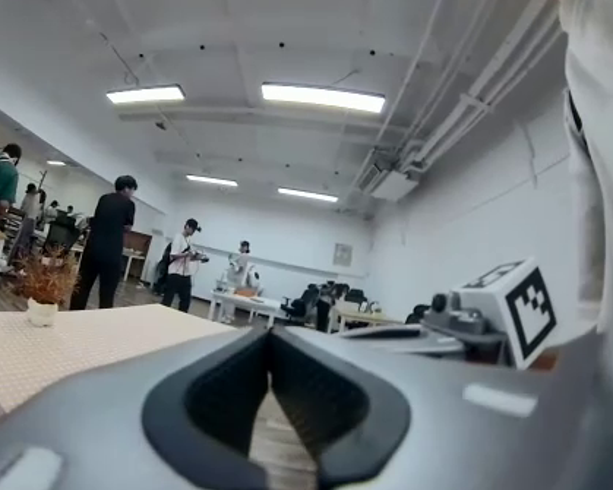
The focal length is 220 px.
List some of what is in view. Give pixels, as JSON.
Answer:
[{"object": "table", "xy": [68, 350]}]

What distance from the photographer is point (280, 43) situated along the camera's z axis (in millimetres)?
1945

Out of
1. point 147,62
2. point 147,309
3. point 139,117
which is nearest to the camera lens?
point 147,309

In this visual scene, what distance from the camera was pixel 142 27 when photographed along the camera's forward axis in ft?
4.822

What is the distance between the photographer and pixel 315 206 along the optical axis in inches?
222.61

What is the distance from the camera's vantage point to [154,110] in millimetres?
2888

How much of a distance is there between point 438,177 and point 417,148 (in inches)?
27.85

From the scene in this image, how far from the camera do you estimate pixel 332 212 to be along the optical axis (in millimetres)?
5718

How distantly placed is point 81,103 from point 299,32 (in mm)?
3703

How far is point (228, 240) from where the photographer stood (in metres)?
5.252

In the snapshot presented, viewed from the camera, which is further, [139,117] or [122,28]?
[139,117]

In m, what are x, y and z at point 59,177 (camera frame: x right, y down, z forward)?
(-7.195, -1.794, 3.820)

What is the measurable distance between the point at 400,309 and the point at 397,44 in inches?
146.29

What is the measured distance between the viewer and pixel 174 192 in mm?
5116

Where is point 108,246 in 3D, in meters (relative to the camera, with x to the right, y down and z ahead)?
(-1.962, 0.073, 1.686)

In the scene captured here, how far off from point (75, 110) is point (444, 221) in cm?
598.8

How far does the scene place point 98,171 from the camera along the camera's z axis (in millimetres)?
2886

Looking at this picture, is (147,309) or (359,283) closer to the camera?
(147,309)
